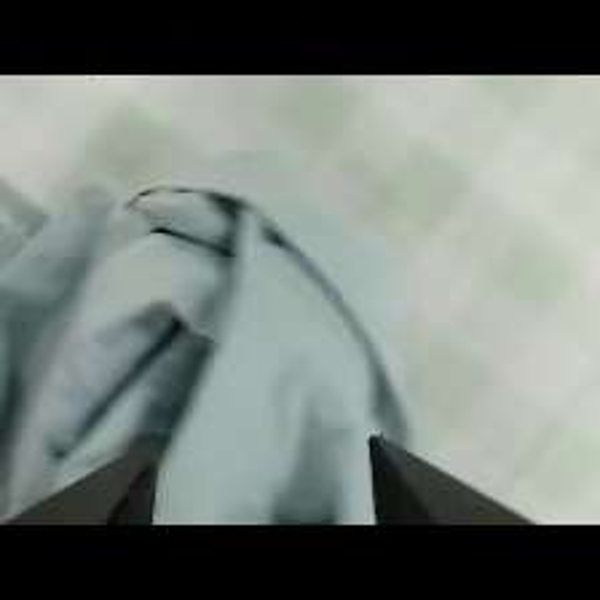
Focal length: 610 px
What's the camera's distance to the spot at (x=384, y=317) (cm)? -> ~33.7 cm.
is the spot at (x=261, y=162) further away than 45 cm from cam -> No.
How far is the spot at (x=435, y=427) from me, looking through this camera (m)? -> ~0.338 m.
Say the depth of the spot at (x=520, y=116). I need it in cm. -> ~33.0 cm.
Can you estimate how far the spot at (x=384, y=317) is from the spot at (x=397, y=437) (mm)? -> ~67 mm.
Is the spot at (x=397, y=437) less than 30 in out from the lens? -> Yes.
